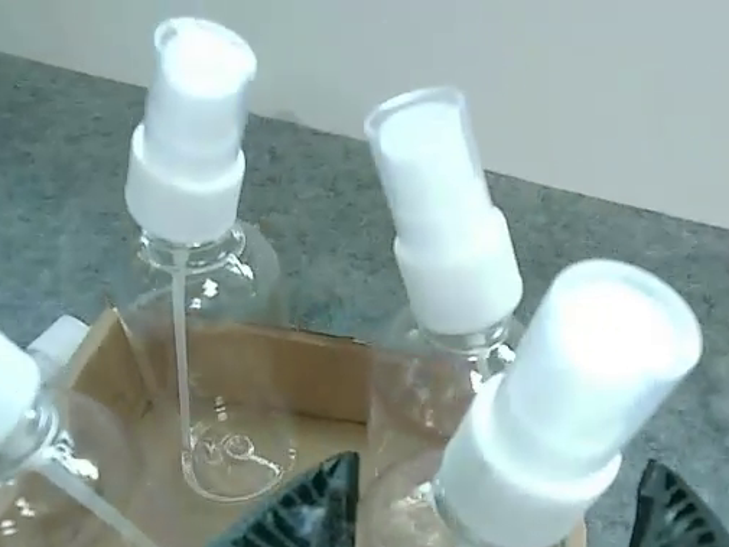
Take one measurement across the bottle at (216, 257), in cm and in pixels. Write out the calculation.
Actual size: about 3.1 cm
Endpoints: (140, 267), (273, 251)
Apparent size = sqrt((273 - 140)^2 + (267 - 251)^2) = 134 px
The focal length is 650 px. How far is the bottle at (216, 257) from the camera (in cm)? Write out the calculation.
Depth = focal length * actual size / apparent size = 650 * 3.1 / 134 = 15.0 cm
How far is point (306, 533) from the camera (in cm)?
9.7
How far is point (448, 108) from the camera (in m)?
0.11
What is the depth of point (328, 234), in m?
0.31
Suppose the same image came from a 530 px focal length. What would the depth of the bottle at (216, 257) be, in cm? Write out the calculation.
Depth = focal length * actual size / apparent size = 530 * 3.1 / 134 = 12.3 cm
